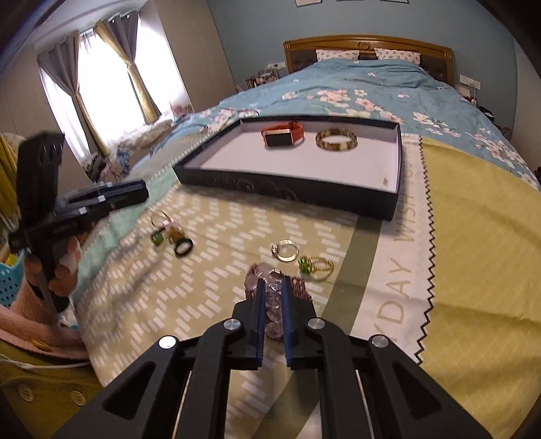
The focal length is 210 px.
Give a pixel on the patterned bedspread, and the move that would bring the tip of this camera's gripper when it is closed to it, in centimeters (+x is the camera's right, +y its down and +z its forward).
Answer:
(216, 290), offset (-4.6, 0.9, 3.1)

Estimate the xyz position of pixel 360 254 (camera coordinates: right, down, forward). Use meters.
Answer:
(0.070, 0.016, 0.152)

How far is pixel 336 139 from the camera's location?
0.923ft

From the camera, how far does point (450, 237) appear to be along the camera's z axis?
0.443 feet

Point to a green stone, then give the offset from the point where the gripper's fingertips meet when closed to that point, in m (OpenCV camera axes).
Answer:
(316,265), offset (0.033, -0.012, 0.026)

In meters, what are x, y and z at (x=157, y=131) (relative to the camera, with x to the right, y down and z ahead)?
(-1.252, -1.124, 1.818)

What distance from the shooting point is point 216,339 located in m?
0.068

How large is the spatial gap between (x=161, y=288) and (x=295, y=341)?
15.3 cm

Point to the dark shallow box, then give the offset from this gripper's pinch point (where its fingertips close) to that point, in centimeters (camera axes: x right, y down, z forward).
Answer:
[298, 192], offset (2.5, -7.7, 6.9)

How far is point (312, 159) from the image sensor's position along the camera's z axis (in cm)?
25.6

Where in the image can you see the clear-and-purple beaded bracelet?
(276,297)

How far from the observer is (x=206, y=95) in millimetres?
2133

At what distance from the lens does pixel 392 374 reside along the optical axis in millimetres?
47

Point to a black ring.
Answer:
(183, 248)

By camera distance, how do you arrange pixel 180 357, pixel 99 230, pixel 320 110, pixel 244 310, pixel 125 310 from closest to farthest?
pixel 180 357 < pixel 244 310 < pixel 125 310 < pixel 99 230 < pixel 320 110

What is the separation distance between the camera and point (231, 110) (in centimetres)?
98.1

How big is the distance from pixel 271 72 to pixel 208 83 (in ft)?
2.703

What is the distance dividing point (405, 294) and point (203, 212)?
0.721ft

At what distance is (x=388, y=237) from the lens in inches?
6.08

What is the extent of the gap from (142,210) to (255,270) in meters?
0.234

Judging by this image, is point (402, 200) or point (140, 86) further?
point (140, 86)

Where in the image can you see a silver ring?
[285, 251]

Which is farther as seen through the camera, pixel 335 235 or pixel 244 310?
pixel 335 235
